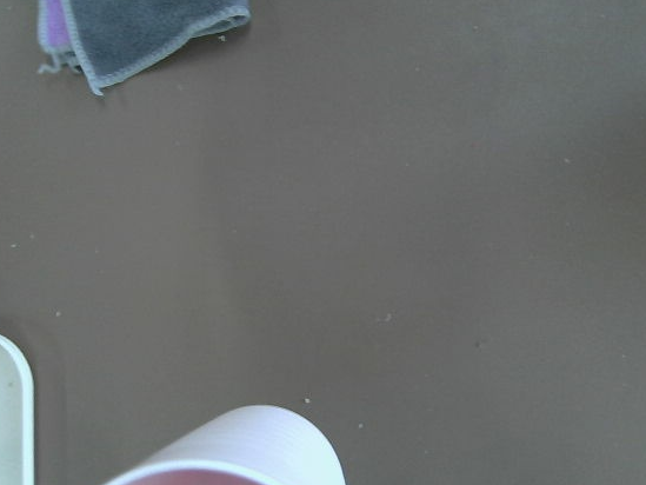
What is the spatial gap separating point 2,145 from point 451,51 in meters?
0.277

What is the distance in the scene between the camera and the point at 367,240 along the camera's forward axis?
0.294 metres

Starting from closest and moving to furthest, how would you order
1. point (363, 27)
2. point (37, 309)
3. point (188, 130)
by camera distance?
point (363, 27), point (188, 130), point (37, 309)

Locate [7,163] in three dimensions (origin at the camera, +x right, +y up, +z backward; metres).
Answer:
(-0.200, 0.050, -0.339)

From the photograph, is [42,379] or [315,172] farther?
[42,379]

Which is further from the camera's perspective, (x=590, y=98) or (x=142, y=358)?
(x=142, y=358)

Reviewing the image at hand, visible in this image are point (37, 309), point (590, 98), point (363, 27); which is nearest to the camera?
point (590, 98)

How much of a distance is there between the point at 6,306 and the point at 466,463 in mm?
292

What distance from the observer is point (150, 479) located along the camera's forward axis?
0.172 meters

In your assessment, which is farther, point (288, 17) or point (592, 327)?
point (288, 17)

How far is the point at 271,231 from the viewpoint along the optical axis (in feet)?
0.999

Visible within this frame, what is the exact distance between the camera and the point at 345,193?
0.971 ft

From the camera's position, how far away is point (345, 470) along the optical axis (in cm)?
29.7

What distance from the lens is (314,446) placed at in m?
0.182

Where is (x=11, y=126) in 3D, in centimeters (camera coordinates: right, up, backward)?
(-19.7, 7.3, -33.8)

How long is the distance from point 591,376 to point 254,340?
0.175m

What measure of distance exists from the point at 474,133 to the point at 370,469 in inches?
7.35

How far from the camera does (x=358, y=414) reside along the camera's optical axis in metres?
0.296

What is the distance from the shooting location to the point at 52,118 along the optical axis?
33.2 cm

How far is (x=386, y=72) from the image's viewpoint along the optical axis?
29.0 cm

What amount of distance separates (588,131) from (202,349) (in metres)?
0.235

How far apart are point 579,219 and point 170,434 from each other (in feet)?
0.836

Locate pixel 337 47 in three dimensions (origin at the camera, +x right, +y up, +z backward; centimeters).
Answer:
(0.8, 10.5, -29.6)
